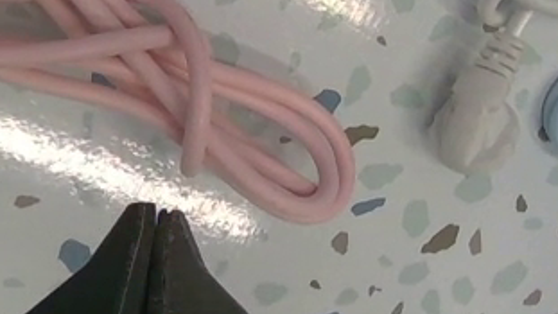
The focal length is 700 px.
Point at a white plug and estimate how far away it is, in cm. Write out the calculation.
Pixel: (476, 122)
Opposite edges: (454, 169), (523, 46)
Size in pixels = sqrt((523 - 454)**2 + (169 - 46)**2) = 141 px
True size ~ 5.5 cm
Distance = focal length * true size / size in pixels = 700 * 5.5 / 141 = 27.3 cm
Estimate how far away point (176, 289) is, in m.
0.096
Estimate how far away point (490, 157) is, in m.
0.273
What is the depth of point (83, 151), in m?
0.259
